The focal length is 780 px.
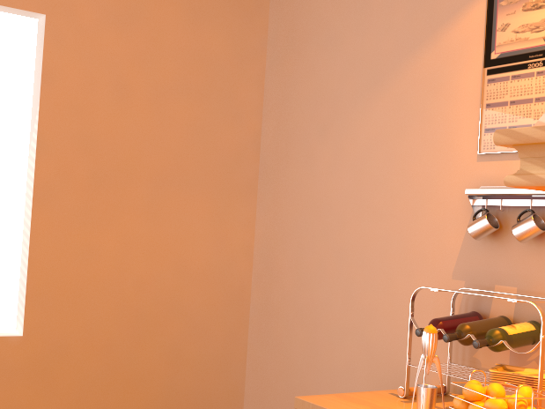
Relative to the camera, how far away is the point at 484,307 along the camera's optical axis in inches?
107

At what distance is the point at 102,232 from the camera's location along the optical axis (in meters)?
3.41

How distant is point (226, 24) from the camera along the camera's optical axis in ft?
12.4

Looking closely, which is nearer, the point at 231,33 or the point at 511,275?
the point at 511,275

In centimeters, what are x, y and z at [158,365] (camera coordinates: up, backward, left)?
(-74, -358, 53)

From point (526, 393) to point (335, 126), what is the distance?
1.59 m

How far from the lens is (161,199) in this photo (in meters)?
3.58

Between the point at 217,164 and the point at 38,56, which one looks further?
the point at 217,164

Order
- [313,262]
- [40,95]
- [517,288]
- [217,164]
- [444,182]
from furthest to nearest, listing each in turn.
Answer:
1. [217,164]
2. [313,262]
3. [40,95]
4. [444,182]
5. [517,288]

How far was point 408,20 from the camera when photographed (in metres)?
3.12

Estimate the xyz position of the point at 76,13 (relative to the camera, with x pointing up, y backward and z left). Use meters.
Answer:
(0.82, -3.33, 0.85)

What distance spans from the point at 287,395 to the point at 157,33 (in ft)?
5.77

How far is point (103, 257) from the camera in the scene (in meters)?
3.41

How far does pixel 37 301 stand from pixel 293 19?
1764 mm

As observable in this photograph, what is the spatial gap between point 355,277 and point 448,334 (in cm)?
84

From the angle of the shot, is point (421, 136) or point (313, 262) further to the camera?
point (313, 262)

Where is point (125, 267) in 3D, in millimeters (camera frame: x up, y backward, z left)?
(-283, -3477, 662)

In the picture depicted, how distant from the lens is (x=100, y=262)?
3407mm

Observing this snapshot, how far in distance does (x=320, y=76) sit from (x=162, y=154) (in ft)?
2.63

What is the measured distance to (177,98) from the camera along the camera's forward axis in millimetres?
3623

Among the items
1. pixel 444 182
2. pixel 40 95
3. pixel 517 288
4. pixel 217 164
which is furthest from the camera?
pixel 217 164

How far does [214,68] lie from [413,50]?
41.5 inches

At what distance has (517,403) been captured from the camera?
2088mm
